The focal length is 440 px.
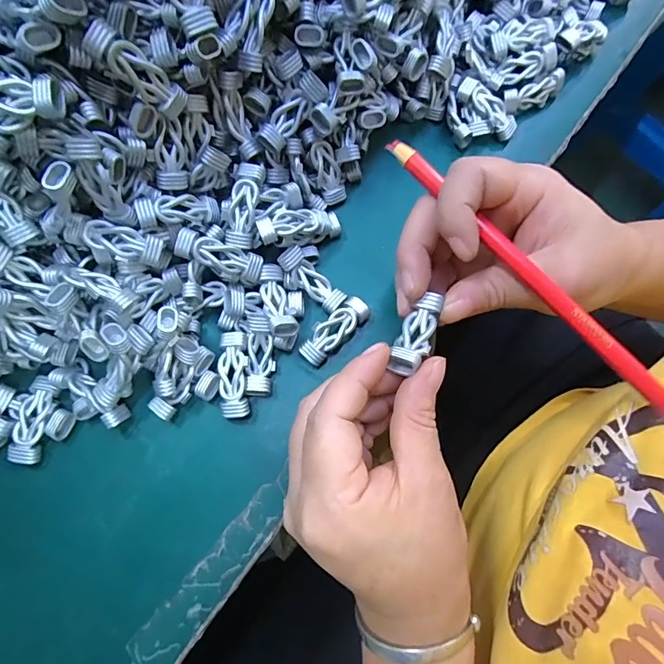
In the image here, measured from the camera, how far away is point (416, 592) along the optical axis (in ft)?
0.55

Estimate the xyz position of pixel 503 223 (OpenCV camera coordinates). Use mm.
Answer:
(80, -51, 208)

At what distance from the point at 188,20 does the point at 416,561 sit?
0.794 ft

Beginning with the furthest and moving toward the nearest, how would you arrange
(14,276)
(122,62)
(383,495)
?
(14,276)
(122,62)
(383,495)

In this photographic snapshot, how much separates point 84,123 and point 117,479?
17.7 cm

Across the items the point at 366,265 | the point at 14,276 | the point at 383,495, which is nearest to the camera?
the point at 383,495

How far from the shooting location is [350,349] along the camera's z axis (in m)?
0.26

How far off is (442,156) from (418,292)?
0.14 metres

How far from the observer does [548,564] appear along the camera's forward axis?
178 mm

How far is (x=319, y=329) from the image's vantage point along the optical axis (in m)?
0.25

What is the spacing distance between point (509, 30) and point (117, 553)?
0.38 m

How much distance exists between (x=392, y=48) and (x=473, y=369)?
23.9 centimetres

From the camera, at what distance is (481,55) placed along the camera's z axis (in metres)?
0.29

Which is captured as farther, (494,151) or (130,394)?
(494,151)

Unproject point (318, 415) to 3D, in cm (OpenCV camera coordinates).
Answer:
(-0.5, 3.2, 17.1)

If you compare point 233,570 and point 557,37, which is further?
point 557,37

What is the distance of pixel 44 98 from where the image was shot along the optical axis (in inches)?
7.17

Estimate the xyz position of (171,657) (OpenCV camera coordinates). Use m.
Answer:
(-0.077, 0.157, 0.214)

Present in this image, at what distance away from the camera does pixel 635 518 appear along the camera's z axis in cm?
17.2

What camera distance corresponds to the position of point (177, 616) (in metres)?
0.22

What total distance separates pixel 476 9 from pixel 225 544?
0.35 metres

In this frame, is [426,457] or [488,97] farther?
[488,97]

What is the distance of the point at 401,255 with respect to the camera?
0.21 meters
